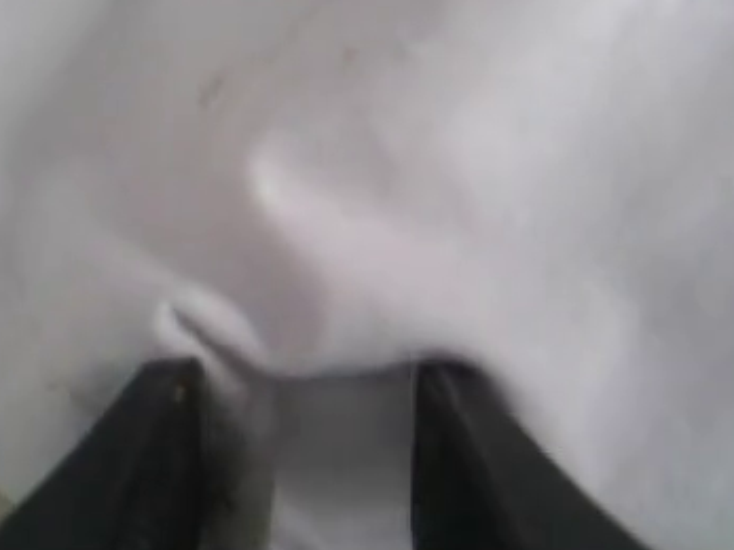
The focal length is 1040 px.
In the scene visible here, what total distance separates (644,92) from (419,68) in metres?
0.032

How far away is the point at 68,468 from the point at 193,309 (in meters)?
0.036

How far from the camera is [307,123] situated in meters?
0.122

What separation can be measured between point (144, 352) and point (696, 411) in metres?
0.075

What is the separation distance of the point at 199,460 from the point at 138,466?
0.027 meters

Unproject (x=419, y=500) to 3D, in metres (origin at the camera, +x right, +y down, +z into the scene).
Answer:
(0.006, 0.024, 0.118)

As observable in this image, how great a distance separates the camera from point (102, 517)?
84 mm

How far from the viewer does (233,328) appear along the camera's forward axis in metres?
0.126

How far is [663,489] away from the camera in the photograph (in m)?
0.148

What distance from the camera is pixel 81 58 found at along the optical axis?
0.417ft

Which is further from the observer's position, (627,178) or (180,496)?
(627,178)

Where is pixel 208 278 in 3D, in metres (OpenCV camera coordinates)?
(-0.019, 0.000, 0.126)

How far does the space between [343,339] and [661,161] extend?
49 millimetres

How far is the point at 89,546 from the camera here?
3.15 inches

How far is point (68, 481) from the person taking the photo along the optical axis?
0.294ft

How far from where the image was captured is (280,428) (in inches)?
5.32

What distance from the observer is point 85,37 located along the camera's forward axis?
0.127 meters

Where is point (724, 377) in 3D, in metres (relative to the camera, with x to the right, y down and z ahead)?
(0.048, 0.013, 0.148)

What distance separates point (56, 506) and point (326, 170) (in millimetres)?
53
